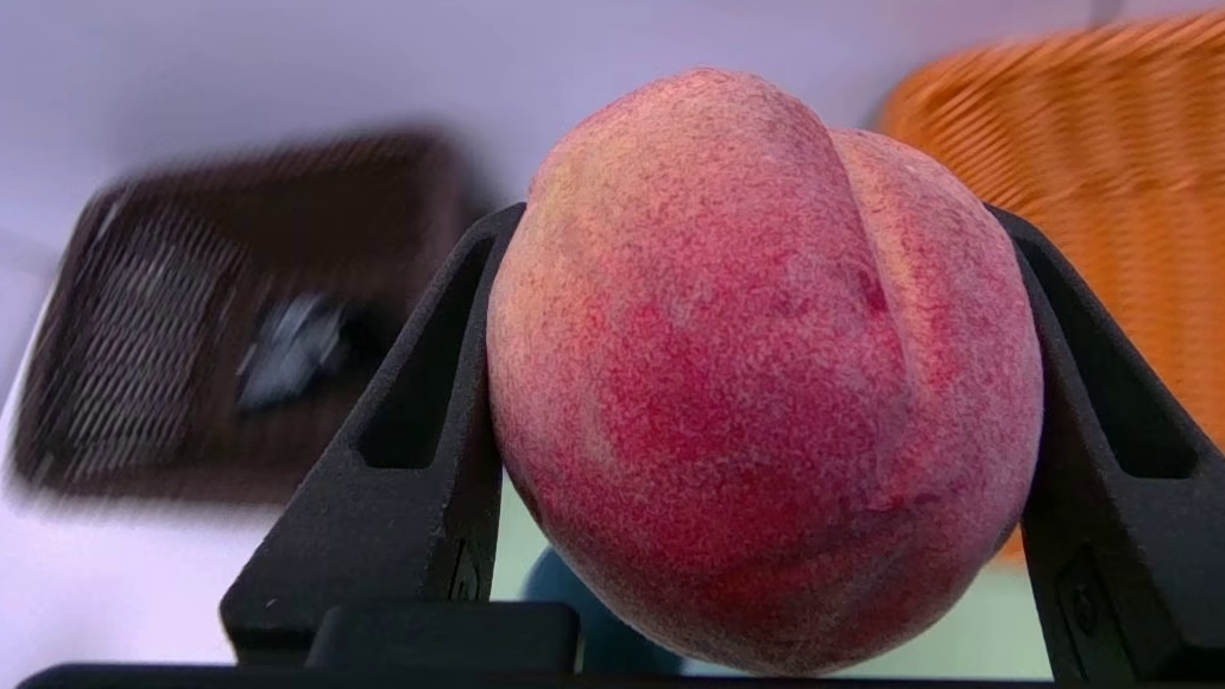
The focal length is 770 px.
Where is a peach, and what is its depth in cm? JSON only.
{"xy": [763, 354], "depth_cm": 6.9}
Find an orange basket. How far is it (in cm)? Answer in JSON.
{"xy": [1201, 144], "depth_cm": 32.6}
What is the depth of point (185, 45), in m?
0.362
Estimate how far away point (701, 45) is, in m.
0.337
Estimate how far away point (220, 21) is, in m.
0.343
